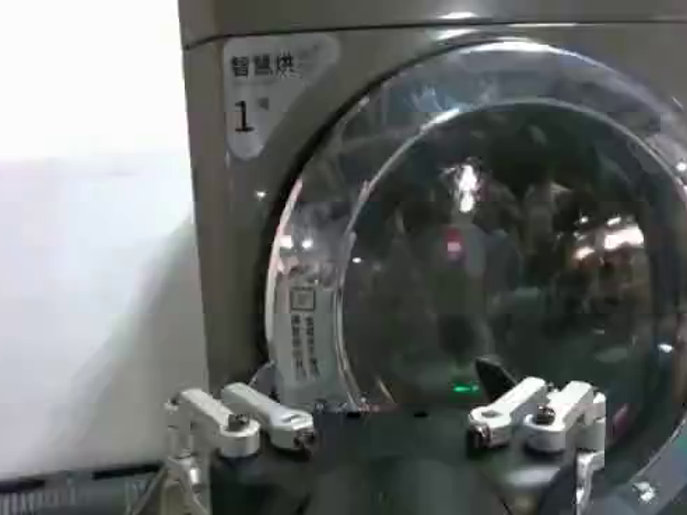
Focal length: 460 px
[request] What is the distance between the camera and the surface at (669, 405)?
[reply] 49.6 centimetres
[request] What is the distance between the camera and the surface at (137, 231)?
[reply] 118.6 centimetres
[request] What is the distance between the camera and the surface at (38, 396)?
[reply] 113.7 centimetres
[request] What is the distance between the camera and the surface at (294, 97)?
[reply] 47.1 centimetres
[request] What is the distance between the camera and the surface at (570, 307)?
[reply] 52.0 centimetres
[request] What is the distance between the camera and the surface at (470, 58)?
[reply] 46.2 centimetres
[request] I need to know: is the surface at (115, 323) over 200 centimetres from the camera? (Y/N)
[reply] N
